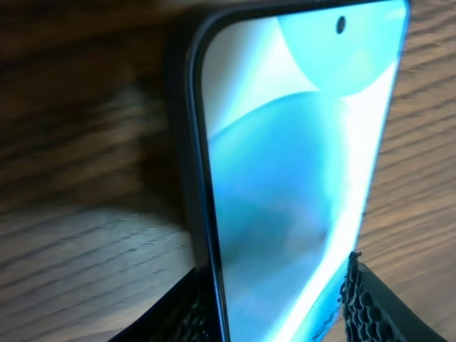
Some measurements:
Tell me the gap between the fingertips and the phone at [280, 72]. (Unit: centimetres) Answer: 6.2 cm
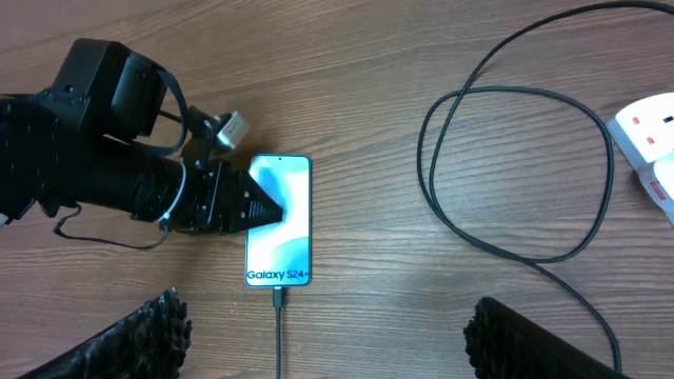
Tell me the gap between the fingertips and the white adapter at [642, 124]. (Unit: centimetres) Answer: 38.1 cm
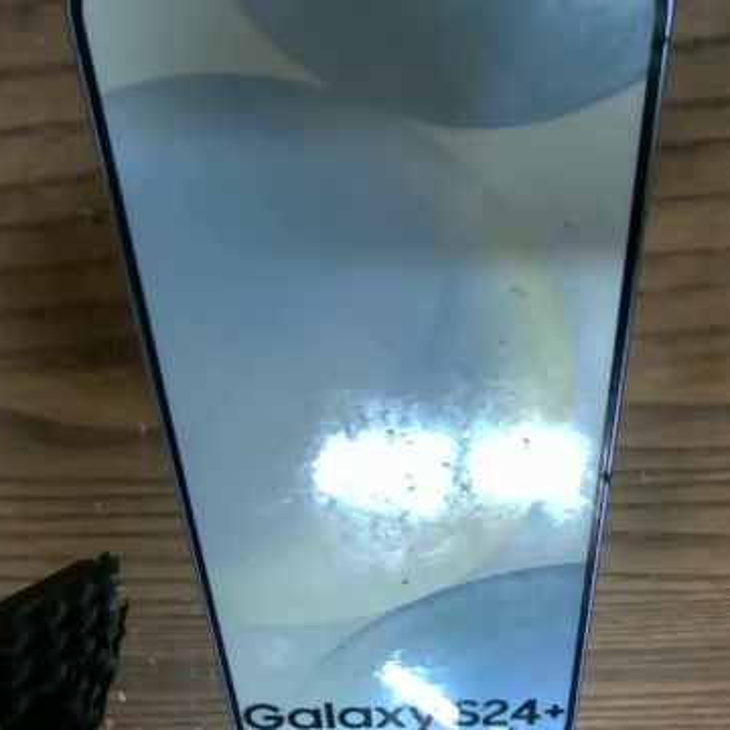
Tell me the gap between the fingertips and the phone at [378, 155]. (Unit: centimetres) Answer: 6.3 cm
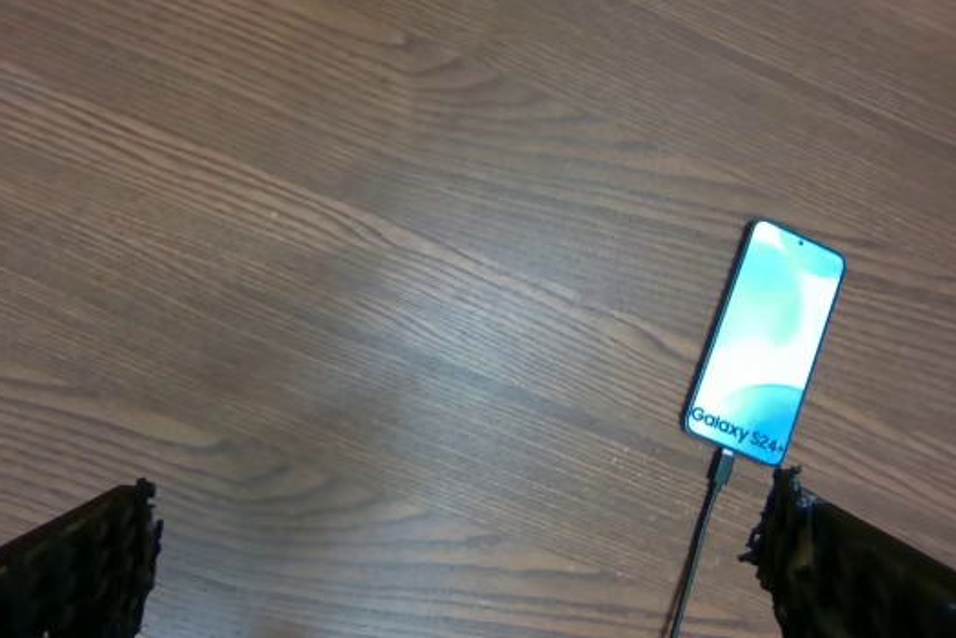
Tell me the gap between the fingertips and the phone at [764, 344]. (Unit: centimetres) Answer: 37.5 cm
